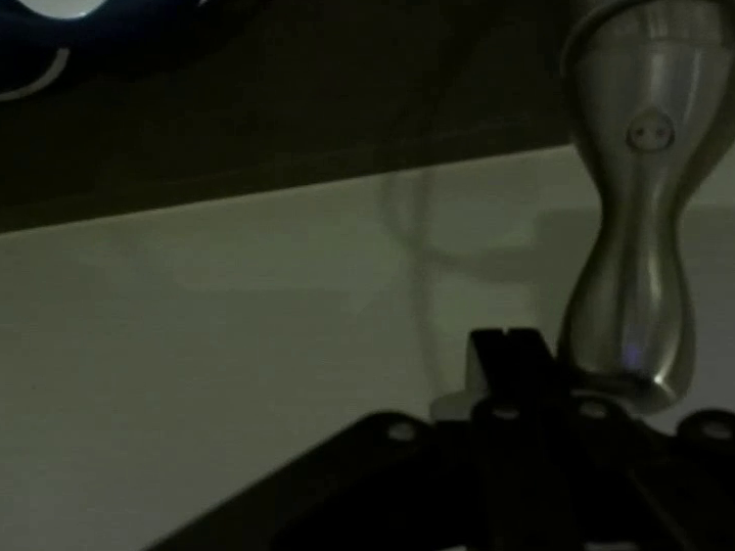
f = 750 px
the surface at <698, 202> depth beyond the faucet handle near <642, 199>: 11.7 cm
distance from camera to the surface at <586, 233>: 30.6 cm
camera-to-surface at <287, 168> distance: 34.4 cm
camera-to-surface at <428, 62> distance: 33.4 cm
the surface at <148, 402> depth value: 32.9 cm
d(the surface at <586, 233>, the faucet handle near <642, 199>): 12.8 cm
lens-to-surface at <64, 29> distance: 31.4 cm
